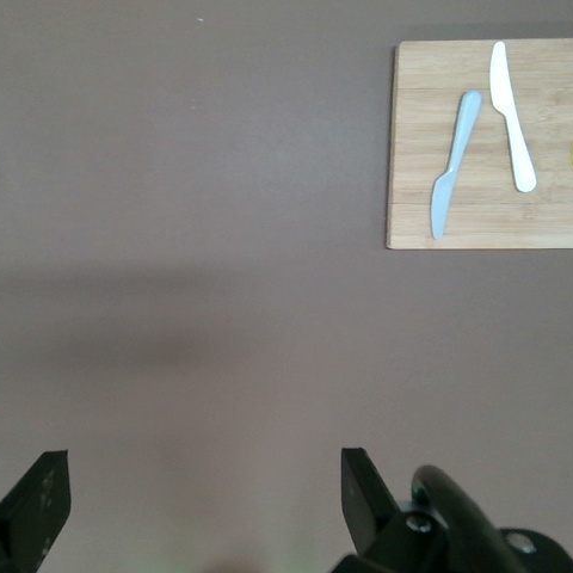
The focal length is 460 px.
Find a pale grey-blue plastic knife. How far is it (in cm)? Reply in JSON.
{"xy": [469, 106], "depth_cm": 54.1}
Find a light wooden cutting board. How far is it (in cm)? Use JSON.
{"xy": [568, 214], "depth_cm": 56.0}
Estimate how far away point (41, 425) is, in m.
0.629
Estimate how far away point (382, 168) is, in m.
0.565
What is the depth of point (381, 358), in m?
0.606
